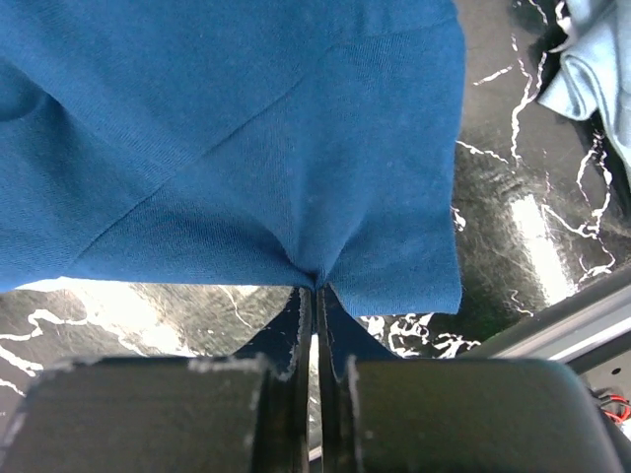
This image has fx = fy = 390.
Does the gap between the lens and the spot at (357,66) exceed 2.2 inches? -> Yes.
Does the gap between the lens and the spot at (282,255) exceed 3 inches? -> Yes.
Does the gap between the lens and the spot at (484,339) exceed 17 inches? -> No.
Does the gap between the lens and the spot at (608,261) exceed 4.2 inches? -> Yes.
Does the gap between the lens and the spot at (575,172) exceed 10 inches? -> No.
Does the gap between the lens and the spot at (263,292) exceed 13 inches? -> No.
